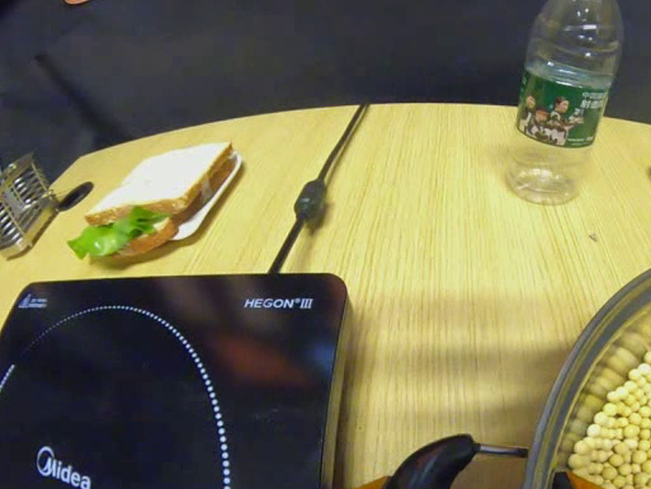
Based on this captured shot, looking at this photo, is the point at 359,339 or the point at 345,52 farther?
the point at 345,52

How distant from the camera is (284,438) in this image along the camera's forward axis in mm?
137

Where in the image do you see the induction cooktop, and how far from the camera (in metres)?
[154,424], 0.152 metres

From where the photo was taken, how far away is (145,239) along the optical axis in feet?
1.021

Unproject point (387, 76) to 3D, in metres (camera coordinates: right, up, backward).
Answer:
(0.057, 0.238, -0.467)

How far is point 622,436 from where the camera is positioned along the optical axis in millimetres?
123

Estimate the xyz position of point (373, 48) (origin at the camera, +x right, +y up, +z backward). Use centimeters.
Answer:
(3.3, 26.6, -43.8)

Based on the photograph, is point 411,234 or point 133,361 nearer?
point 133,361

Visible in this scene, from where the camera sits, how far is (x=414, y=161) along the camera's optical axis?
1.183 feet

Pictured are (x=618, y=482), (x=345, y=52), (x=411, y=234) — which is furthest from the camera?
(x=345, y=52)

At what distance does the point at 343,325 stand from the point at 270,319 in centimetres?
3.4

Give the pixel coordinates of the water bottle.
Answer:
[566,81]

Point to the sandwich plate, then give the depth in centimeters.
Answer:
[161, 201], 31.8 centimeters

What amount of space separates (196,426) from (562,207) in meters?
0.300

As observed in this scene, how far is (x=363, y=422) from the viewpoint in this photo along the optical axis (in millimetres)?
179

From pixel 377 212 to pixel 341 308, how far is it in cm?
14.4

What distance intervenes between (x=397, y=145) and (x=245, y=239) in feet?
0.598

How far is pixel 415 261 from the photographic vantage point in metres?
0.259

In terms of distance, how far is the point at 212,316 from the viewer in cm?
19.1

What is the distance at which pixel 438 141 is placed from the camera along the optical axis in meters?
0.387
